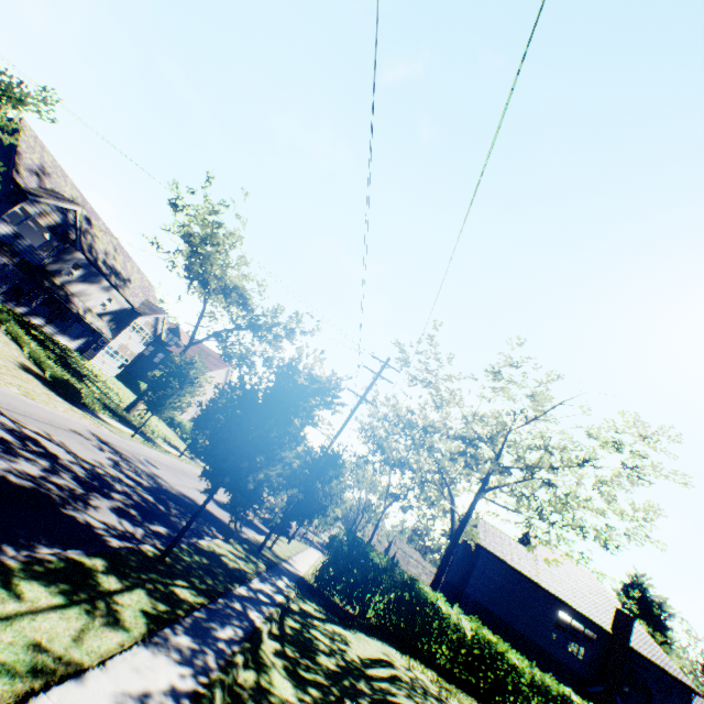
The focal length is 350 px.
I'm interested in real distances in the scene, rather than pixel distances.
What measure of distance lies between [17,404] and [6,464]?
607cm

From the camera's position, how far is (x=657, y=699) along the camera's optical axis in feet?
82.0

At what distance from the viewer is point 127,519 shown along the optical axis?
31.3 ft

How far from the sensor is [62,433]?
41.5 feet

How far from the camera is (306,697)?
7246 millimetres

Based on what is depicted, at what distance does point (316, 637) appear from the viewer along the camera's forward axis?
1105 cm

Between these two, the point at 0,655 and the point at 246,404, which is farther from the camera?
the point at 246,404

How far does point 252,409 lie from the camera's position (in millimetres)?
8492

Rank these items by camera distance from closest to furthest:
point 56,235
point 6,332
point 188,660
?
point 188,660, point 6,332, point 56,235

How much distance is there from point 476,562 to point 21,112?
33.7 m

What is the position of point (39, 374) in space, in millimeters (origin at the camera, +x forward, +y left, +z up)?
(18969, 16864, -1215)

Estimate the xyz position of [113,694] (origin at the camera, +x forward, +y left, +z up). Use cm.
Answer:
(413, 279, -402)

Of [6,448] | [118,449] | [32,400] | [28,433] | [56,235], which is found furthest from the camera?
[56,235]

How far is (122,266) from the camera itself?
37.2 metres

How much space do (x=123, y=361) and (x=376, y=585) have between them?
3576cm

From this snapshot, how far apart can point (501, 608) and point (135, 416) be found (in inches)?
1274

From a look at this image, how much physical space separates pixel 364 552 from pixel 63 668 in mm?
16145

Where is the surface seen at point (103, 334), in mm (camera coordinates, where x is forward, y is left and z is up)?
(34719, 24466, 1682)

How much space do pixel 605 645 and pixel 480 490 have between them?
17379 mm

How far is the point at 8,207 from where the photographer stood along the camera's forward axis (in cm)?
3253

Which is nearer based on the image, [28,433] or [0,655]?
[0,655]

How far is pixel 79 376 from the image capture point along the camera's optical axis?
25453mm

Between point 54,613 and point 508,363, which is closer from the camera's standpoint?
point 54,613
